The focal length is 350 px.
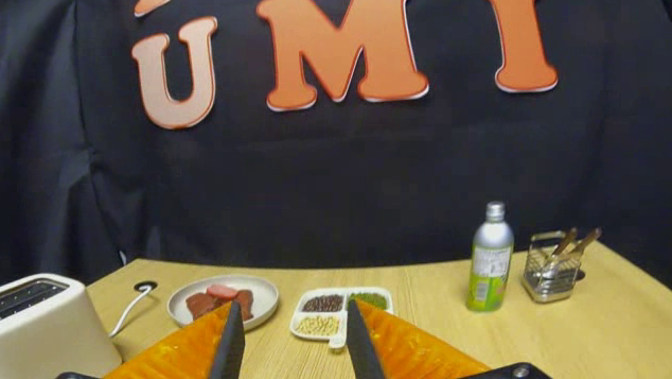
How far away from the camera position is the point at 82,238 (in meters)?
0.953

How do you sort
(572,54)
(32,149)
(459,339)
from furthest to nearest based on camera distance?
(32,149)
(572,54)
(459,339)

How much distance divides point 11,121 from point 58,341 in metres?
0.964

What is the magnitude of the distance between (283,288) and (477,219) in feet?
1.536

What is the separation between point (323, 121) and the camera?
0.797 metres

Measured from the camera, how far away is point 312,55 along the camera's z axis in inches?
29.79

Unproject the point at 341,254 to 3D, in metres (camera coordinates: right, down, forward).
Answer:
(0.017, 0.188, 0.872)

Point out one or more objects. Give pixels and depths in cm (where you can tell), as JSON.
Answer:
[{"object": "wire basket", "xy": [551, 265]}, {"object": "white toaster", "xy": [27, 334], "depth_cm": 21.7}, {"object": "white divided tray", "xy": [303, 312], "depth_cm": 54.0}, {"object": "green-labelled bottle", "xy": [490, 259], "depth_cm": 46.5}, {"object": "wooden table", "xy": [558, 341]}, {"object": "grey plate", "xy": [263, 291], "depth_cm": 62.6}]

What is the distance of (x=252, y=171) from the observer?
0.878 metres

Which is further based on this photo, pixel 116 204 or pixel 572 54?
pixel 116 204

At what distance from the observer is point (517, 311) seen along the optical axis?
1.544 feet

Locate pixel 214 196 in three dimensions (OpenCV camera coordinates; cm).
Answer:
(-33.8, 2.7, 93.2)

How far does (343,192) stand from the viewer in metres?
0.829

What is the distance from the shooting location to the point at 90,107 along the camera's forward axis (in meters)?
0.970

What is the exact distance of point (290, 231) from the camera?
89.2cm

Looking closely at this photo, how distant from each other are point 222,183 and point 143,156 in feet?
1.016

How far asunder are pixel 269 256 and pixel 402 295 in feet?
1.476

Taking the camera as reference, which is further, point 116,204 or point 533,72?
point 116,204
